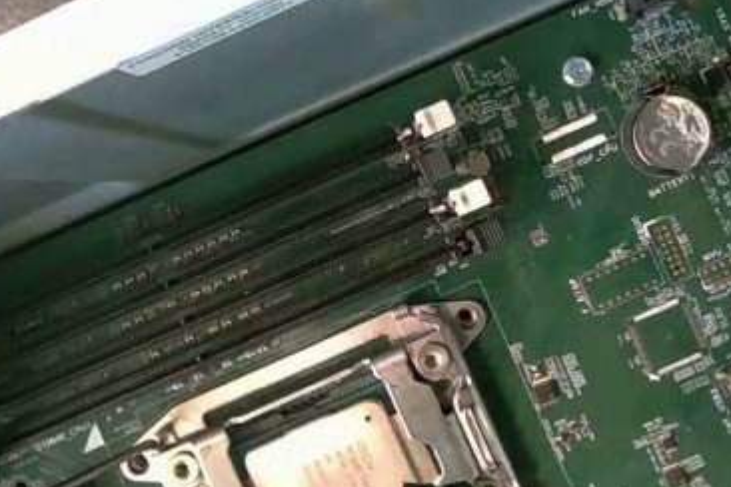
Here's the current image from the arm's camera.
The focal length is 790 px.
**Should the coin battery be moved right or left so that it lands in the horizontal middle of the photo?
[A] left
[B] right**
A

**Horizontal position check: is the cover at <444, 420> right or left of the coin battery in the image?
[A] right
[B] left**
B

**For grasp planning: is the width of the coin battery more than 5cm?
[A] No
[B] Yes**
A

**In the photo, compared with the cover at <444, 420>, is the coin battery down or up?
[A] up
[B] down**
A

